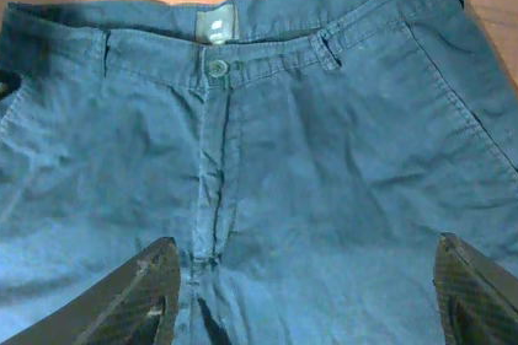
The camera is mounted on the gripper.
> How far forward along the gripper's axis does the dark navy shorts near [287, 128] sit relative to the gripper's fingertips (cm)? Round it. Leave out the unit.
23
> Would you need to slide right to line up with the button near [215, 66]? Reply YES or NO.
NO
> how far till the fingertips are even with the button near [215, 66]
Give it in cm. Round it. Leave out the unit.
27
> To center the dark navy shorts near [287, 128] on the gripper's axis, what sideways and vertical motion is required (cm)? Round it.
left: 2 / down: 7
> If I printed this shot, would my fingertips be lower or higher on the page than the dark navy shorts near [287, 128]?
lower
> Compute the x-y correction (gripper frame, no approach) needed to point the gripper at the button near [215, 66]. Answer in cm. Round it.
left: 8 / down: 3
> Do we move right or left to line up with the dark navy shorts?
left
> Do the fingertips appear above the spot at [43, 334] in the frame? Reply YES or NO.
YES
